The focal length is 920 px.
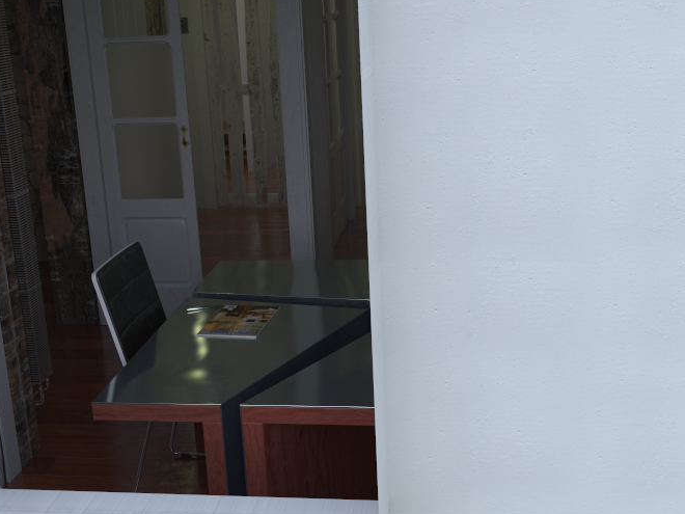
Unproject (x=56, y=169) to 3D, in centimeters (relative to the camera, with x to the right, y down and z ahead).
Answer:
(-159, -49, 511)

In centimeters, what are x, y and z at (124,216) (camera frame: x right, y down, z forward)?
(-121, -23, 512)

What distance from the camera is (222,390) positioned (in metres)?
2.80

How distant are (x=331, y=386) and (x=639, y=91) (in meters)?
1.38

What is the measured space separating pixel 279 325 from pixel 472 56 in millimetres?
1701

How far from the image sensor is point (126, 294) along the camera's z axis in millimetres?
3331

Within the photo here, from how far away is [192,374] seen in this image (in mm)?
2931

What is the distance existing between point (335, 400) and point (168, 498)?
2.18 ft

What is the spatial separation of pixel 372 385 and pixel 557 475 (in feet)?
2.74

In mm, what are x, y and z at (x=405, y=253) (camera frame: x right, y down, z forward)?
(133, -7, 1949)

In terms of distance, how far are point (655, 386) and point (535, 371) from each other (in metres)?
0.25

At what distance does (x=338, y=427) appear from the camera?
9.94 ft

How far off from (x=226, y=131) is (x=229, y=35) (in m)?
3.03

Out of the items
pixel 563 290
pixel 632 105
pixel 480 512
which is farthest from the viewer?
pixel 480 512

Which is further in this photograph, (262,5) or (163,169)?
(262,5)

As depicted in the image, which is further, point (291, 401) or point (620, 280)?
point (291, 401)

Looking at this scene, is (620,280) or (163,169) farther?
(163,169)

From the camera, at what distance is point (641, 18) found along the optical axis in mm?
1746

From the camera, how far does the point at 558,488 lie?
2057mm

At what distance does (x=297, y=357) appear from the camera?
304cm

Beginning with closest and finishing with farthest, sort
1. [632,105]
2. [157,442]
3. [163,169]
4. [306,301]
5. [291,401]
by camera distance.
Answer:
[632,105], [291,401], [306,301], [157,442], [163,169]

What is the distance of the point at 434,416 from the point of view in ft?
6.73

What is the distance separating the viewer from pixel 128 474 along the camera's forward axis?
3678mm
